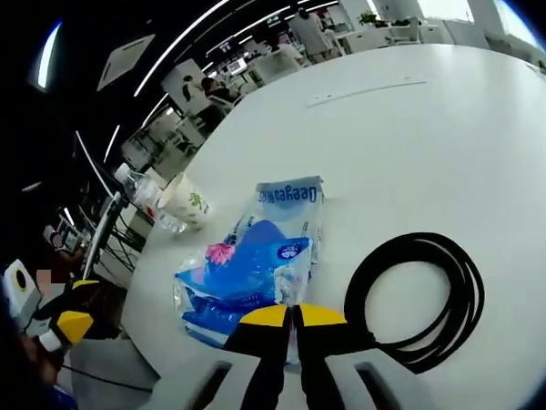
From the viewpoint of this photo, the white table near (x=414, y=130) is 19.4 centimetres away.
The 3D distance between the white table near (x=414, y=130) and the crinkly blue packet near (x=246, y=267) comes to 26.5 centimetres.
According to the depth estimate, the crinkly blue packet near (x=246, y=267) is 14.7 centimetres from the camera.
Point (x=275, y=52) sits 187.9 centimetres from the camera.
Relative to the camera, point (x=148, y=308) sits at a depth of 27.0 centimetres.
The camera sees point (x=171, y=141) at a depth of 391.2 centimetres.
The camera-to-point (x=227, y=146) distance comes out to 51.2 centimetres.
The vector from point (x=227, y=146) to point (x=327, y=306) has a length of 48.1 centimetres.
